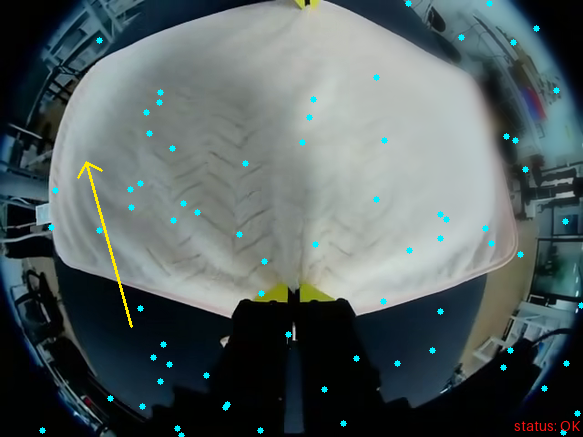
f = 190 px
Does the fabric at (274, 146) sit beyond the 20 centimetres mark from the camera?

no

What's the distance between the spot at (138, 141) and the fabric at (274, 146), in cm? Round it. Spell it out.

fourteen centimetres

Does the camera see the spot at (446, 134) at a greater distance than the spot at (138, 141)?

yes

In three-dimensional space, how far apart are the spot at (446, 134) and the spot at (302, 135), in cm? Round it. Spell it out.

seventeen centimetres

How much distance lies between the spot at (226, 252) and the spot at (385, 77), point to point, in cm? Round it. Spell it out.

twenty-three centimetres

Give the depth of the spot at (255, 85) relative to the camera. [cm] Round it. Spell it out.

fourteen centimetres

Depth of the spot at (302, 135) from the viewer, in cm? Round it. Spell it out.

fourteen centimetres

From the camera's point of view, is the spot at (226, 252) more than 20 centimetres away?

no

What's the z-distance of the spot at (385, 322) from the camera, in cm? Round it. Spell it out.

fifteen centimetres

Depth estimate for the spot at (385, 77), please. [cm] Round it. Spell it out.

fifteen centimetres

